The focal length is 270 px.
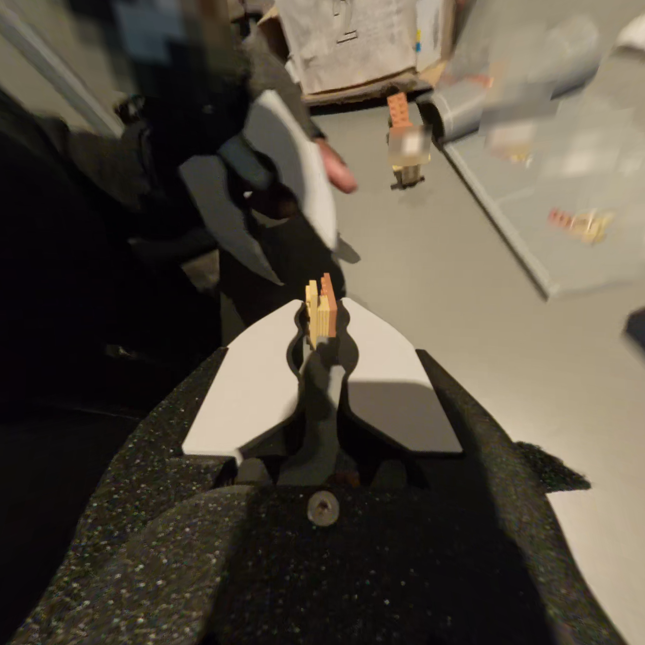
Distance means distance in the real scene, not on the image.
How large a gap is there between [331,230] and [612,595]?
0.212 meters

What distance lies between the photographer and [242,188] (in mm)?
170

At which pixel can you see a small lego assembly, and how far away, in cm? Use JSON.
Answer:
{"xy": [323, 310], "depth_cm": 12.4}

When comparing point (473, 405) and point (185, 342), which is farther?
point (185, 342)

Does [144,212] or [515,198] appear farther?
[144,212]

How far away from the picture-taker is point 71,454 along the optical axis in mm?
147

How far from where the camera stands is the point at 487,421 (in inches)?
2.78

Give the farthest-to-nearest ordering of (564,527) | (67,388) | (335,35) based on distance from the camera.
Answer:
(335,35), (67,388), (564,527)

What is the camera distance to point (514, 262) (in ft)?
0.653

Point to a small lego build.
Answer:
(401, 115)

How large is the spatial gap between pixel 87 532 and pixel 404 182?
0.297 m

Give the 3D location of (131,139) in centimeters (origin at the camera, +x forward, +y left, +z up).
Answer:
(25.3, 17.8, 17.0)

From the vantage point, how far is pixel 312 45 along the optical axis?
34.9 centimetres

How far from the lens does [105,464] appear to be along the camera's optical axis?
0.521 feet

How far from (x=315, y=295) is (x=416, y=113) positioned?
0.311 m

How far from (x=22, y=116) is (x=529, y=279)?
41.7 centimetres

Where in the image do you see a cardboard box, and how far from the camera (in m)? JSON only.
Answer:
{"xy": [349, 62], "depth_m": 0.346}

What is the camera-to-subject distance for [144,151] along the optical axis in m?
0.250

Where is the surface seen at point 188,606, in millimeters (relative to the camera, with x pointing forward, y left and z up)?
(39, 19, -41)

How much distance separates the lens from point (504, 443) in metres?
0.066
